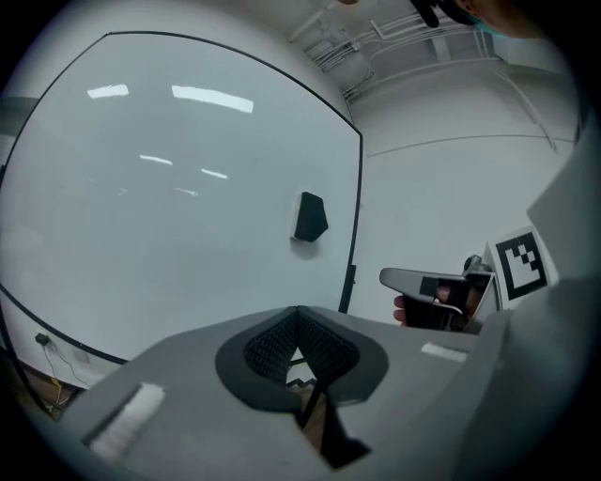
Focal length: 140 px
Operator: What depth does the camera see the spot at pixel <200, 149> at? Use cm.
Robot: 21.6
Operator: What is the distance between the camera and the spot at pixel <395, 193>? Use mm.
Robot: 909
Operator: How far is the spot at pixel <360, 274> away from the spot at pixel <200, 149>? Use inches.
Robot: 42.9
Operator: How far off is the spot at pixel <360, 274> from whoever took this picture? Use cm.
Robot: 98.1
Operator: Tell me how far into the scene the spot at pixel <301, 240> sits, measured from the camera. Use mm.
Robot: 346
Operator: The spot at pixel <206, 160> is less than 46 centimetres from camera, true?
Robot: Yes.
